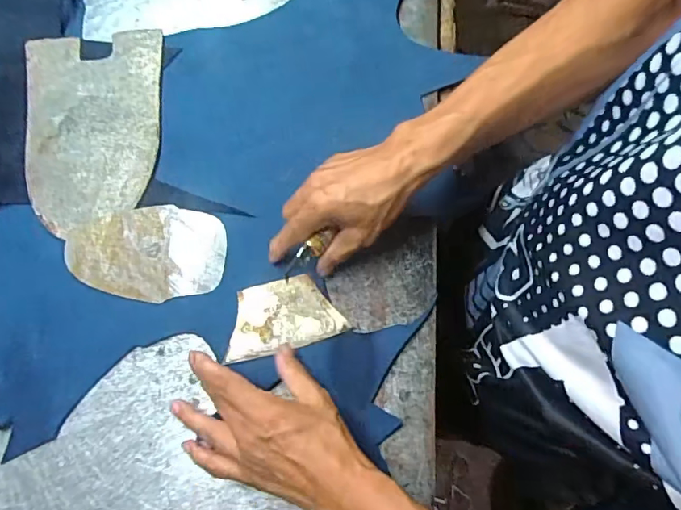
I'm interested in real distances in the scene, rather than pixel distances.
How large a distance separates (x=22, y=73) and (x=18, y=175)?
12.7 cm

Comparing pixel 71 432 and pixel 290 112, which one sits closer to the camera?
pixel 71 432

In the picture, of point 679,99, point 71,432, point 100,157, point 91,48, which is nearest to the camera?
point 679,99

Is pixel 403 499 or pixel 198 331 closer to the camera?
pixel 403 499

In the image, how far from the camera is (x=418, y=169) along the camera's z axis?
0.388 metres

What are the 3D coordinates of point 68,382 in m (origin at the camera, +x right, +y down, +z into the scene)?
(-0.242, 0.113, 0.435)

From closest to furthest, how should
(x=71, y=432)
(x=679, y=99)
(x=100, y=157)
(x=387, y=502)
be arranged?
1. (x=679, y=99)
2. (x=387, y=502)
3. (x=71, y=432)
4. (x=100, y=157)

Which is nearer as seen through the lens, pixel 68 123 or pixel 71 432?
pixel 71 432

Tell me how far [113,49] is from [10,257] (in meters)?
0.260

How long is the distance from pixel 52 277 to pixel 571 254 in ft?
1.456

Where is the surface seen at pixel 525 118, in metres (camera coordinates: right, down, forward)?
(0.144, -0.107, 0.382)

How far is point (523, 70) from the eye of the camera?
1.188 ft

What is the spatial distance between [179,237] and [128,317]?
0.087m

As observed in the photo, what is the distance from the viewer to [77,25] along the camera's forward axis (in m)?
0.568

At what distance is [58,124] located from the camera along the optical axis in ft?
1.710

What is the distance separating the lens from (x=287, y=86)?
1.837 ft

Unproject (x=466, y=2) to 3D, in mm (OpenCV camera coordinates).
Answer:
(449, -899, 1740)

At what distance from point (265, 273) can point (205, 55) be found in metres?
0.276

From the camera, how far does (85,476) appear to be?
409 mm

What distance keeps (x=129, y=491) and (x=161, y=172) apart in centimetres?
29.6

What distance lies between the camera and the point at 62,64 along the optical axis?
1.801 ft

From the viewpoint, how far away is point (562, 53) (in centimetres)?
35.1

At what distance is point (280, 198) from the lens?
499 mm
